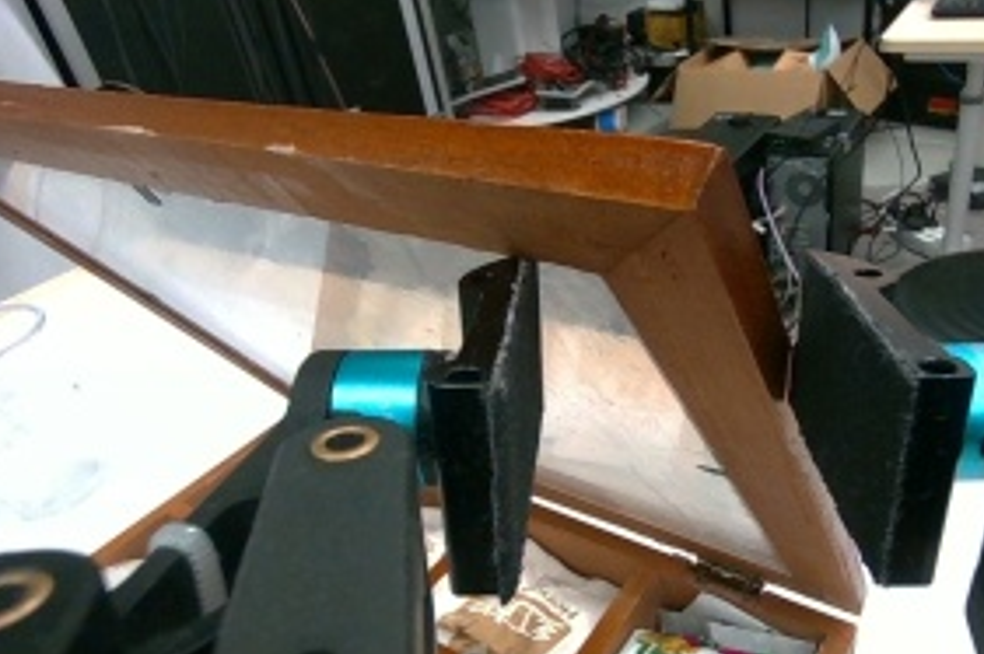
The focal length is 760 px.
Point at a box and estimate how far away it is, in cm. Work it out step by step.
Position in the image: (751, 75)
Opposite edges: (677, 86), (887, 69)
Span in pixels = sqrt((887 - 677)**2 + (86 - 69)**2) = 211 px
Real span ~ 65.6 cm
Distance = focal length * real span / span in pixels = 760 * 65.6 / 211 = 236.3 cm
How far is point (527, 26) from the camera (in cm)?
292.6
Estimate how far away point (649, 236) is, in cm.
9.7
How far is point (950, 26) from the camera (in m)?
1.171
